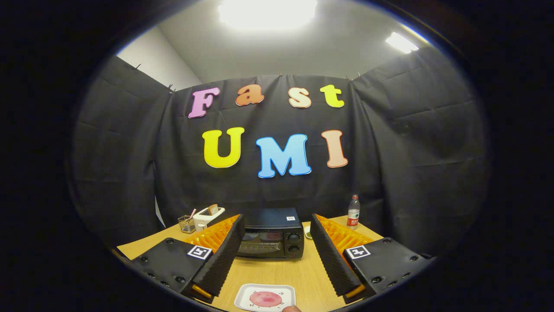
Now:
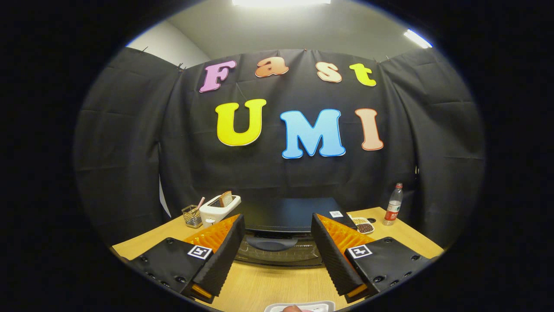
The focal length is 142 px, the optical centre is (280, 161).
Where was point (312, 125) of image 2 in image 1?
[282, 149]
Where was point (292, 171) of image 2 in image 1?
[266, 188]
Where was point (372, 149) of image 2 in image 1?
[336, 166]
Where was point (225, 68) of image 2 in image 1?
[210, 95]
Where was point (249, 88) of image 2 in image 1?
[230, 116]
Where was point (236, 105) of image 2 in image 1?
[219, 132]
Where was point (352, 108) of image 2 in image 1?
[319, 130]
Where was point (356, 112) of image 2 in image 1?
[322, 134]
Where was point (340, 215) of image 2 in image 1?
[292, 219]
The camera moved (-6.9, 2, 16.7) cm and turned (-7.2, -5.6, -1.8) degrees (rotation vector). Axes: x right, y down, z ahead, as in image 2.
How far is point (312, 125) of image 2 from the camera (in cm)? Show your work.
In image 1: (282, 149)
Lens distortion: too large to triangulate
Estimated depth ~ 77.0 cm
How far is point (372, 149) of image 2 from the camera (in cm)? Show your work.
In image 1: (336, 166)
Lens distortion: too large to triangulate
Estimated depth ~ 73.5 cm
